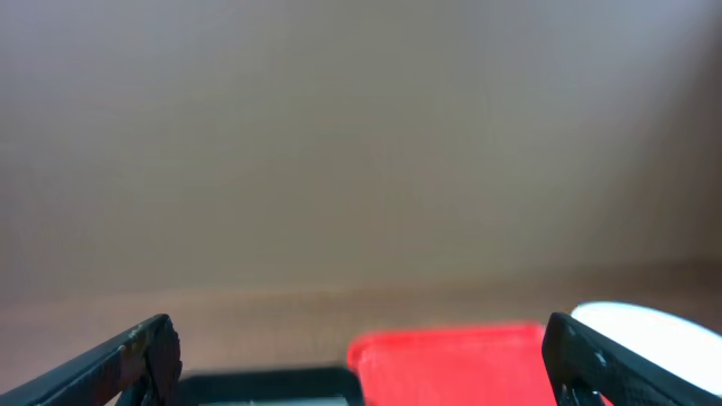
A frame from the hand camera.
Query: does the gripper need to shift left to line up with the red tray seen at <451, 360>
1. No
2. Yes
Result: 1. No
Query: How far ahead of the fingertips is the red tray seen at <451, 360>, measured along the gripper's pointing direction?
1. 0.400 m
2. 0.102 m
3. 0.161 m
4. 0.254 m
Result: 4. 0.254 m
